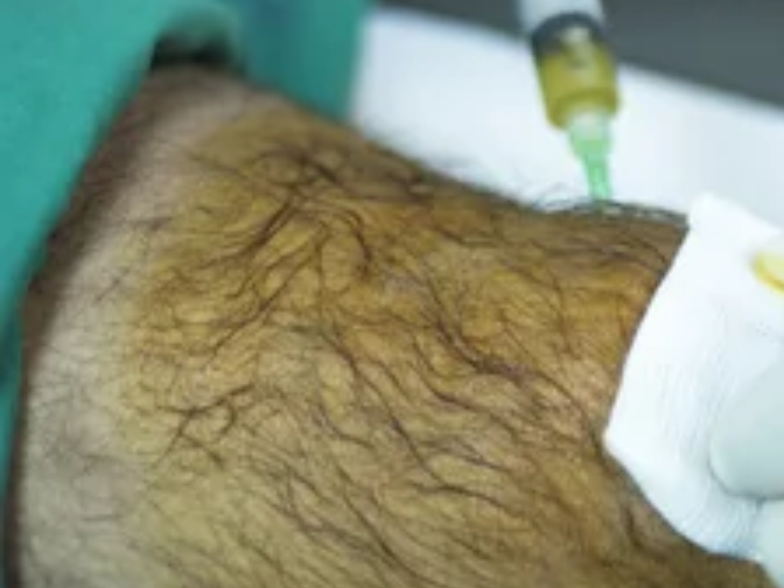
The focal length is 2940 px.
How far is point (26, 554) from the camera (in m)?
0.524
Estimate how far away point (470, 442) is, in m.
0.515
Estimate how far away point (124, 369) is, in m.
0.522
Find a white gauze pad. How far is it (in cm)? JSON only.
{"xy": [701, 376], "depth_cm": 47.7}
